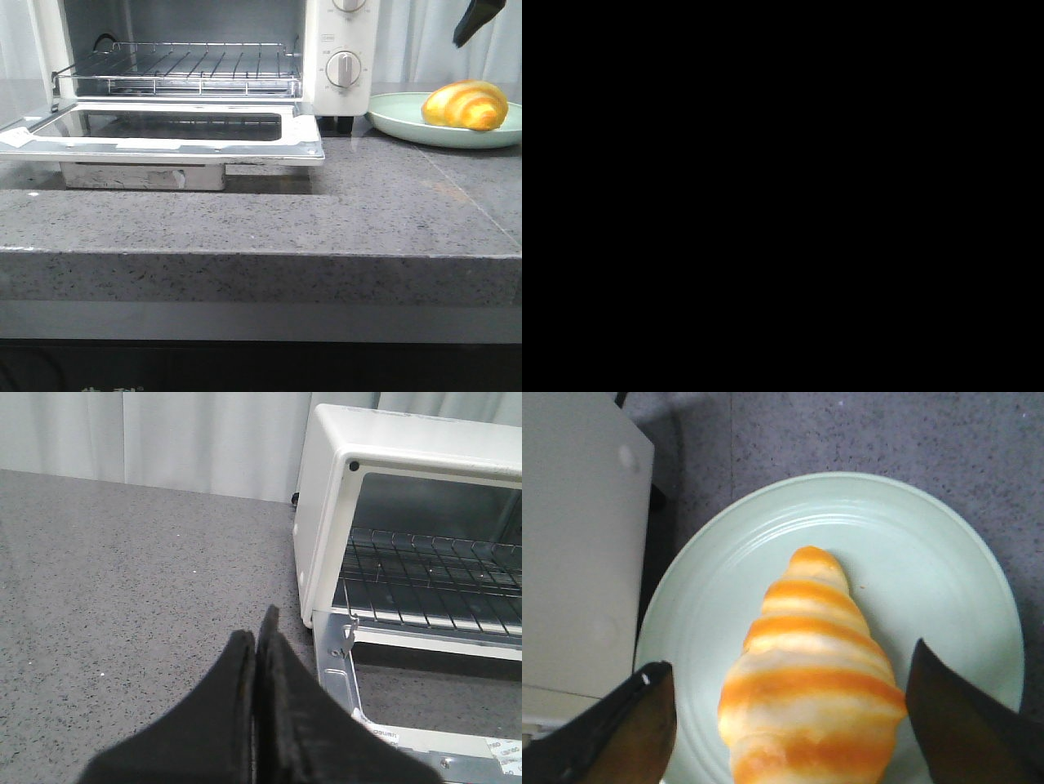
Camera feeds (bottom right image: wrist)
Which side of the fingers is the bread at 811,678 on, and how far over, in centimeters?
0.9 centimetres right
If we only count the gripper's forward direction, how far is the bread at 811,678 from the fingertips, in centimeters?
about 3.4 centimetres
